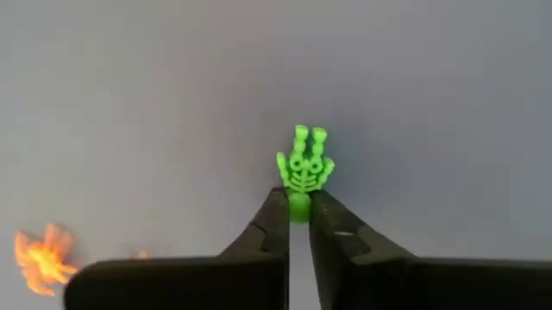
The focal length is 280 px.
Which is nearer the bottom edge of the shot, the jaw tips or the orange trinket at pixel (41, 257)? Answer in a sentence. The orange trinket at pixel (41, 257) is nearer the bottom of the shot than the jaw tips.
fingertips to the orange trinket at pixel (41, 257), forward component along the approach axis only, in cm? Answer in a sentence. Looking down the gripper's axis, the fingertips are behind the orange trinket at pixel (41, 257) by 1.8 centimetres.
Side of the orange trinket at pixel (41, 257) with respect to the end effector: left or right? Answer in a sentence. Compared with the jaws, the orange trinket at pixel (41, 257) is off to the left.
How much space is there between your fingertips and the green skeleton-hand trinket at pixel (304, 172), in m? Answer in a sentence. The gap between the jaw tips and the green skeleton-hand trinket at pixel (304, 172) is about 0.015 metres.
